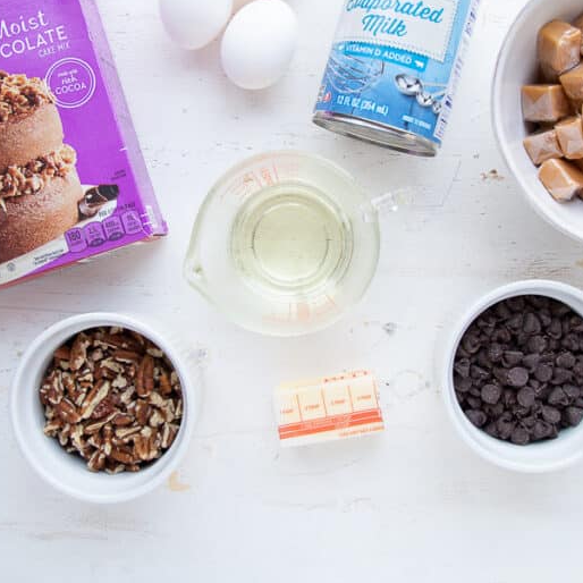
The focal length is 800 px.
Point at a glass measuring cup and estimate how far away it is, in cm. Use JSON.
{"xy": [284, 244], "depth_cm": 48.6}
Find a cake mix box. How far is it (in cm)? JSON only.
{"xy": [2, 118], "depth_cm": 46.4}
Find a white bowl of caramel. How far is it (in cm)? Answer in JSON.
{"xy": [552, 107], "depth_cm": 45.0}
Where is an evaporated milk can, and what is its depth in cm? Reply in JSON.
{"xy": [399, 48], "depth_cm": 43.4}
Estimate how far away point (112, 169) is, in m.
0.464
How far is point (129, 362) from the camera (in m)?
0.477
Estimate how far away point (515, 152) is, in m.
0.452
